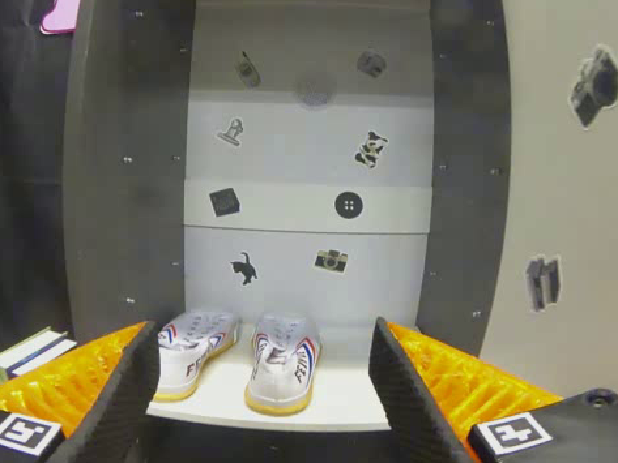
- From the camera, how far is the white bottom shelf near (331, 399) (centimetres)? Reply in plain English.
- Seen from the camera, the white bottom shelf near (331, 399) lies at a depth of 41.3cm.
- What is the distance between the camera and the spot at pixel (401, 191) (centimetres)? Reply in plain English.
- The spot at pixel (401, 191) has a depth from the camera of 57.2cm.
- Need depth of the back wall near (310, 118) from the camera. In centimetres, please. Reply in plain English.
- Along the camera's viewing axis, the back wall near (310, 118) is 55.9cm out.
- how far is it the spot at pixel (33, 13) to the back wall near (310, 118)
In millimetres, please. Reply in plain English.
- The spot at pixel (33, 13) and the back wall near (310, 118) sit about 710mm from each other.
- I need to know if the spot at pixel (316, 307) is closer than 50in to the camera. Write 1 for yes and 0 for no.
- 1
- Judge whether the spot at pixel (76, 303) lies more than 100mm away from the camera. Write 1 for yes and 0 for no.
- 1
